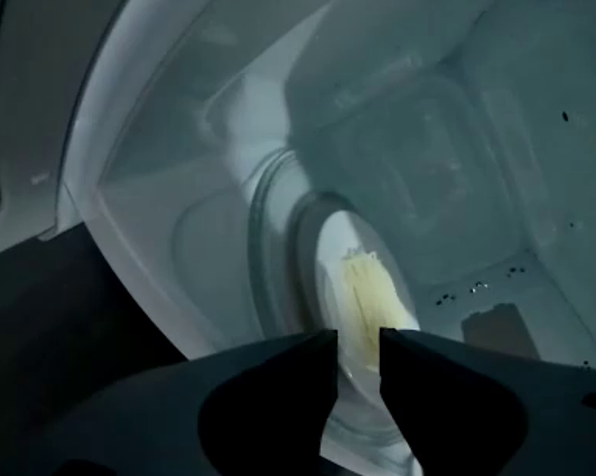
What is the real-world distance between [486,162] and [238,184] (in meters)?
0.266

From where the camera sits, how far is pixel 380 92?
21.7 centimetres

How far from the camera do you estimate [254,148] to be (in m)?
0.146

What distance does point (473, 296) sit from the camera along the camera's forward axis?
255 mm

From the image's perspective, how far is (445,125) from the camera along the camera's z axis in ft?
0.696

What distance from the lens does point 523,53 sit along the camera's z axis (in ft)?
0.241

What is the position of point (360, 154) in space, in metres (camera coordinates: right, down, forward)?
(0.074, -0.103, 0.273)

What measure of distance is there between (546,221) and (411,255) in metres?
0.180

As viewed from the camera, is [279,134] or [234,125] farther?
[279,134]

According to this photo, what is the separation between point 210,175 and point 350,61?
123 millimetres

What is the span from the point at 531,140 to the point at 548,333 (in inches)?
7.63

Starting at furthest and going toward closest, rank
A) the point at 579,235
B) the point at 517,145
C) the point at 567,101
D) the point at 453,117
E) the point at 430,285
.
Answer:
the point at 430,285
the point at 453,117
the point at 517,145
the point at 579,235
the point at 567,101

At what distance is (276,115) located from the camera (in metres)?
0.152

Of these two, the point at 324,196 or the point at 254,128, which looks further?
the point at 324,196

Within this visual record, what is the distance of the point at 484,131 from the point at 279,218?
0.798 feet

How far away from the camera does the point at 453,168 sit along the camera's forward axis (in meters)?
0.230

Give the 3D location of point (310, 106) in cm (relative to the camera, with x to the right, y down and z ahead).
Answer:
(0.6, -11.3, 18.7)

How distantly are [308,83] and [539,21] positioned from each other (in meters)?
0.144

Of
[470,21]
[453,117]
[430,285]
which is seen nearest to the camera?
[470,21]

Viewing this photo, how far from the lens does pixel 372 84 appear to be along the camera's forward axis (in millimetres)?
202

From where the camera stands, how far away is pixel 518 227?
0.713ft

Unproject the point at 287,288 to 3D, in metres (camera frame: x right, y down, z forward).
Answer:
(-0.006, 0.027, 0.127)

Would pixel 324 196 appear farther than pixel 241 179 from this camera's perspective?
Yes
